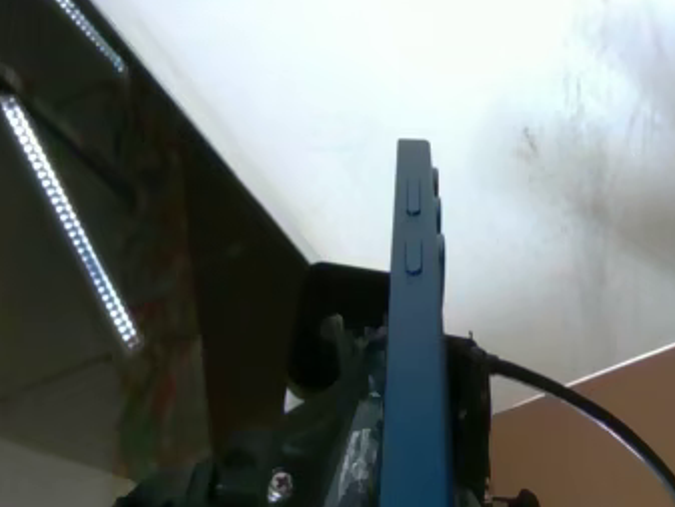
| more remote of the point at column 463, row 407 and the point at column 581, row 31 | point at column 581, row 31 |
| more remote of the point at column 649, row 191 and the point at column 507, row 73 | point at column 649, row 191 |
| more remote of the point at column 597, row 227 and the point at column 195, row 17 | point at column 597, row 227 |
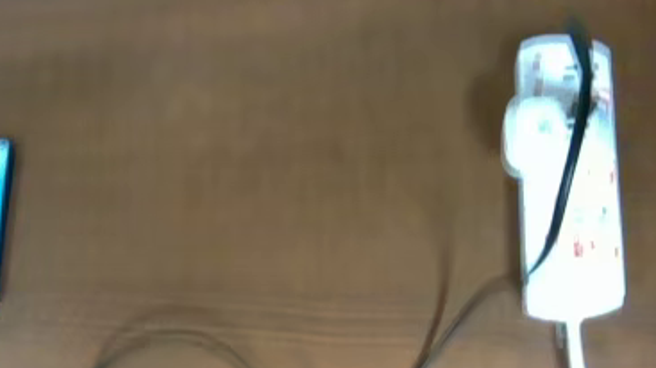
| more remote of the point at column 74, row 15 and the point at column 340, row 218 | point at column 74, row 15 |
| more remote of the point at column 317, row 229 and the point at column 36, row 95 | point at column 36, row 95 |
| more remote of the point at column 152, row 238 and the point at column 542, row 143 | point at column 152, row 238 |
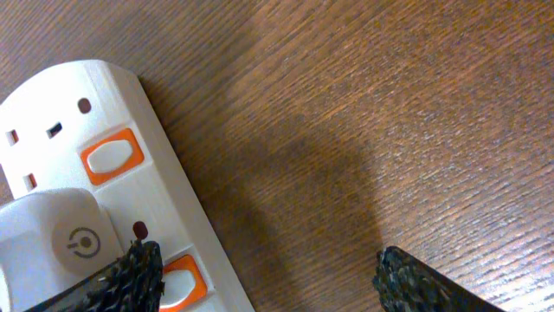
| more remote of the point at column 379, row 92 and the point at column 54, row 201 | point at column 379, row 92 |
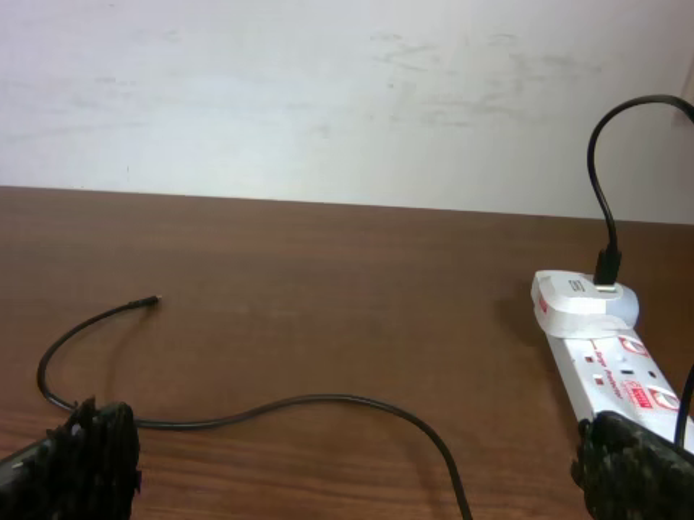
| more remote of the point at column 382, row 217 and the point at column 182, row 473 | point at column 382, row 217 |
